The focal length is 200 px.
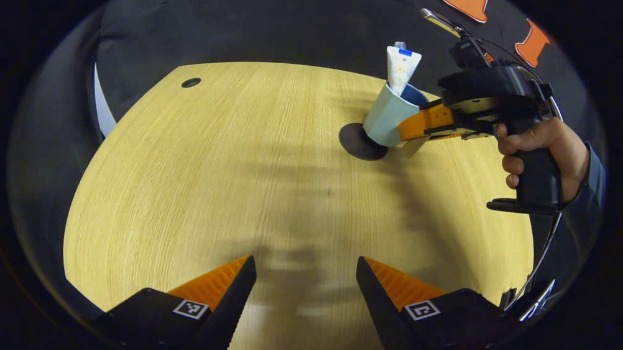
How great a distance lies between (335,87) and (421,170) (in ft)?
0.949

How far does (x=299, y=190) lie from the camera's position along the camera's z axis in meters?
0.267

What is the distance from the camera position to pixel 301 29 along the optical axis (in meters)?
0.376

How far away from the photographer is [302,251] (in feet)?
0.723

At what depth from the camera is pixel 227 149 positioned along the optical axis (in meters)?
0.290

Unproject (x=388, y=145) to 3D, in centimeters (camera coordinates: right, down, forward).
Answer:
(12.8, -5.5, 30.8)

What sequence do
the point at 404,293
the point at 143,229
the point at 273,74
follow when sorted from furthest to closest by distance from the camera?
the point at 273,74
the point at 143,229
the point at 404,293

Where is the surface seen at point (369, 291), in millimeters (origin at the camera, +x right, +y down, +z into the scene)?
(38, 87, 106)

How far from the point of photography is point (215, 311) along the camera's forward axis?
66 mm

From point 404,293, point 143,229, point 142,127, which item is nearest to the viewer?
point 404,293

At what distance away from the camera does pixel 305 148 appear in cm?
31.0

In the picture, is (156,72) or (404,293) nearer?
(404,293)

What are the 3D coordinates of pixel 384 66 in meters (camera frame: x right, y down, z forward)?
(0.214, -0.358, 0.468)

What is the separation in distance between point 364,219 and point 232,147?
23.1 centimetres

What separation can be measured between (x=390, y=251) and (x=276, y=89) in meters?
0.409

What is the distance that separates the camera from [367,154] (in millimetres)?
318

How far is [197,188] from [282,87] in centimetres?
30.3

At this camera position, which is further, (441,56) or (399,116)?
(441,56)

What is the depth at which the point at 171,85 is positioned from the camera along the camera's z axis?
381 mm

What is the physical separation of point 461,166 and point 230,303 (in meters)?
0.470

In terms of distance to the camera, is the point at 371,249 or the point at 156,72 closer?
the point at 371,249

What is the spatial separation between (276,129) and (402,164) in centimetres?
22.7

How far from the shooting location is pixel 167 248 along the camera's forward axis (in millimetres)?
191
